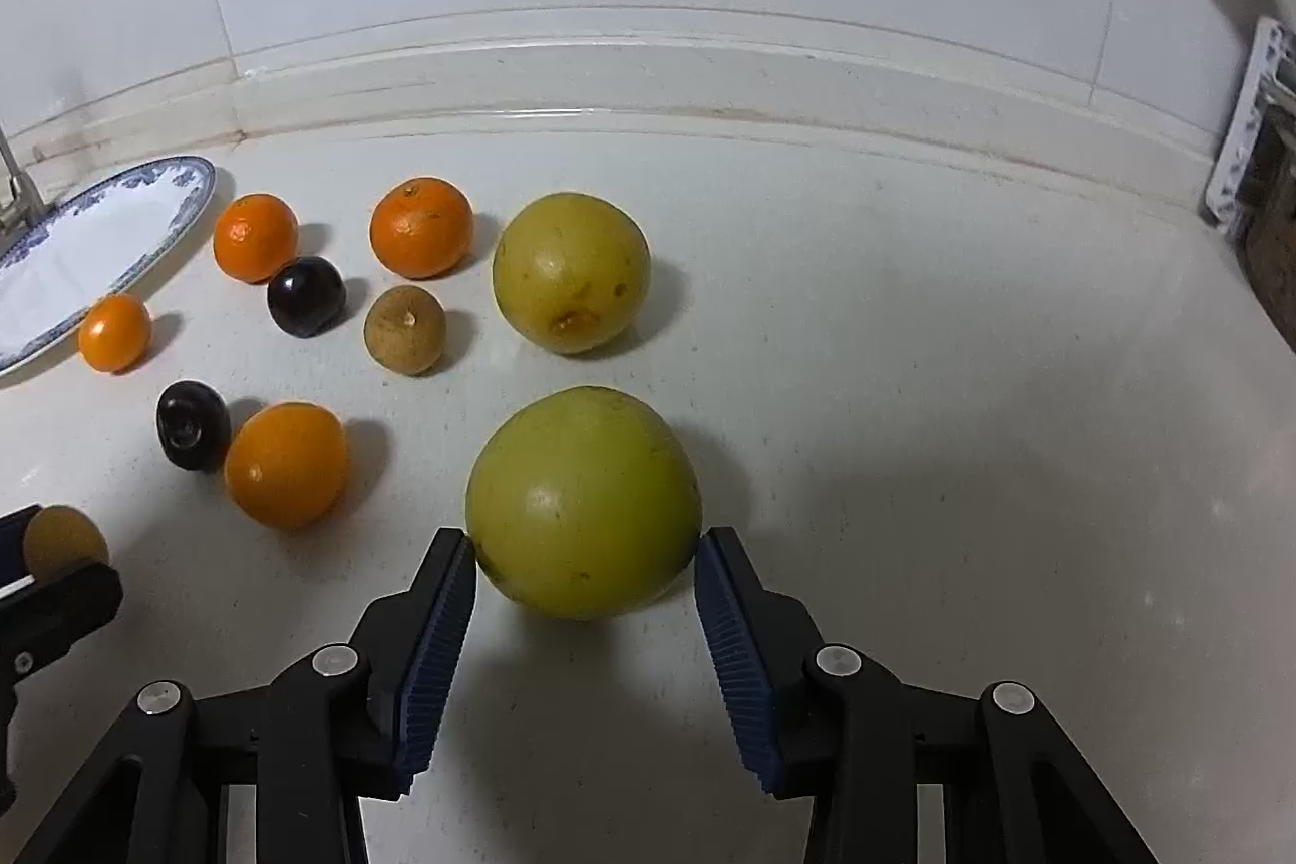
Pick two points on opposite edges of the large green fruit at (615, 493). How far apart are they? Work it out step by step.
Actual span ≈ 4.3 cm
Edges: (474, 541), (692, 468)
Span in pixels = sqrt((692 - 474)^2 + (541 - 468)^2) = 230 px
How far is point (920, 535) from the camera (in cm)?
14.7
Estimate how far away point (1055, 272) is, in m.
0.226
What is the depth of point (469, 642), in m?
0.136
